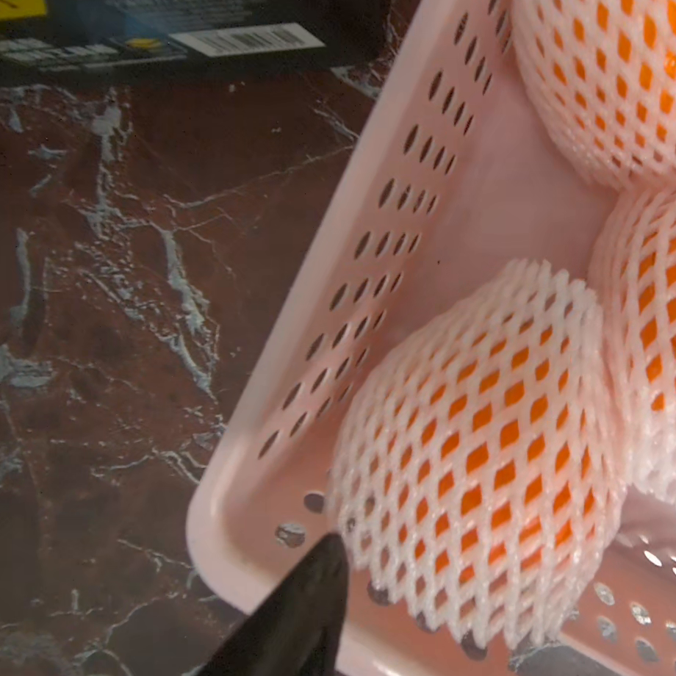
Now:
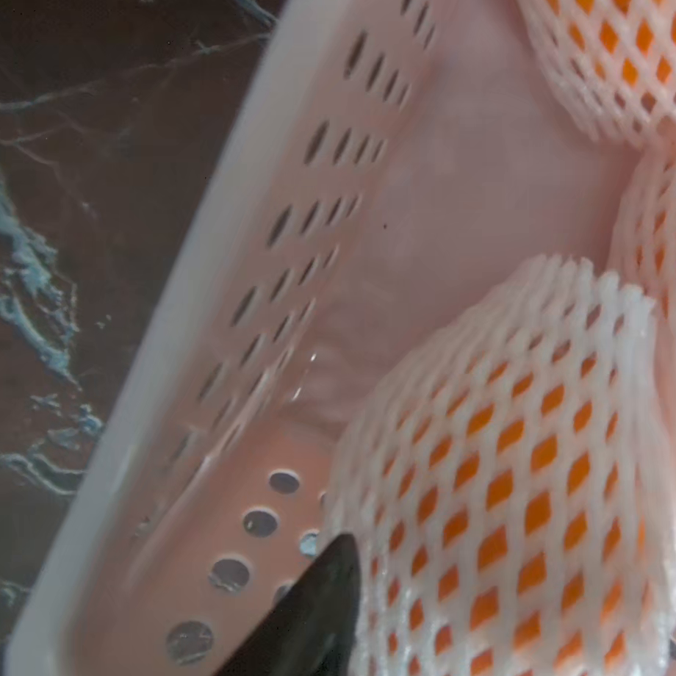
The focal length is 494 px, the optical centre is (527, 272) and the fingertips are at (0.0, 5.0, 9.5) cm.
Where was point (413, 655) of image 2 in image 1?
[419, 539]
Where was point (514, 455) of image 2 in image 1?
[492, 395]
